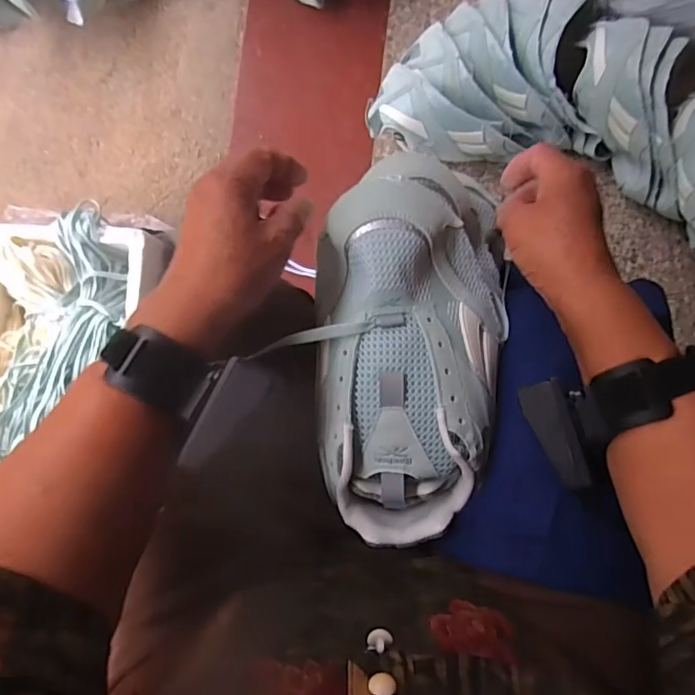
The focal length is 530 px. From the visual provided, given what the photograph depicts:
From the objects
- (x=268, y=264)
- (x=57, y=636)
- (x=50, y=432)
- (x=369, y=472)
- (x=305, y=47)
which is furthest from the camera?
(x=305, y=47)

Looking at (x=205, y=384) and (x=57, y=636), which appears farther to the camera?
(x=205, y=384)

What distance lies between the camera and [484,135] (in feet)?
2.336

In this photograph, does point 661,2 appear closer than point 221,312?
No

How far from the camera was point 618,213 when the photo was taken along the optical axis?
0.806m

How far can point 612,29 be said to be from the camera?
692mm

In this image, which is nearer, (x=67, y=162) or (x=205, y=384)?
(x=205, y=384)

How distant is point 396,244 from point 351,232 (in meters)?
0.031

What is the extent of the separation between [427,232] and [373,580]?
0.226 meters

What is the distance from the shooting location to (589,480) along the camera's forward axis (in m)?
0.304

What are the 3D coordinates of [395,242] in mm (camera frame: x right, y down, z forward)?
(32, -67, 348)

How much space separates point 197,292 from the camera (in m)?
0.298

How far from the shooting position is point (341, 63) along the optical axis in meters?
0.855

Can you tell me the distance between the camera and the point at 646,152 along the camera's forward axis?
2.335 feet

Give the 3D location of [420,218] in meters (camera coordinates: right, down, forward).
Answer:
(0.048, -0.084, 0.350)

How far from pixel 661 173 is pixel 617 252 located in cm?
12.3

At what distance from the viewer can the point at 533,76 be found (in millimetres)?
706

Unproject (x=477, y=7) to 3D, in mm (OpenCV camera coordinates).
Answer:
(173, -448, 722)

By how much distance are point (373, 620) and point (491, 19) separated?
0.727 m

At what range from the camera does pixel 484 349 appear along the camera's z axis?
366 mm

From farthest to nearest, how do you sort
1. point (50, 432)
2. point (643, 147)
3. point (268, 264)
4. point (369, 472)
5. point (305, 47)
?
point (305, 47) > point (643, 147) > point (369, 472) > point (268, 264) > point (50, 432)

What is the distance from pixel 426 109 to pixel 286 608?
62.5 cm

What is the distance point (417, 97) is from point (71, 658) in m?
0.688
